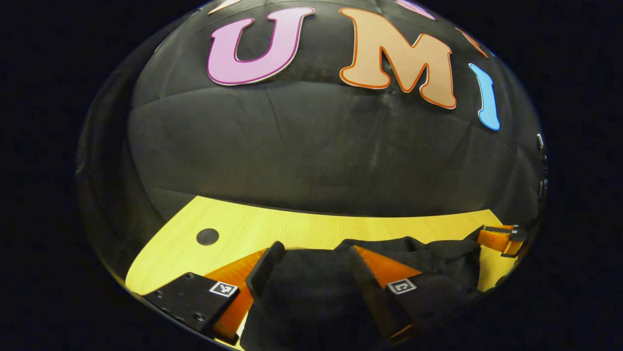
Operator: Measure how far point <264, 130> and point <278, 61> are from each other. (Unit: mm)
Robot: 184 millimetres
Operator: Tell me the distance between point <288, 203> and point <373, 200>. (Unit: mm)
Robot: 226 millimetres
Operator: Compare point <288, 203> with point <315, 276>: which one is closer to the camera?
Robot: Point <315, 276>
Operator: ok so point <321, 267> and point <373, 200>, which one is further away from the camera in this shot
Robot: Point <373, 200>
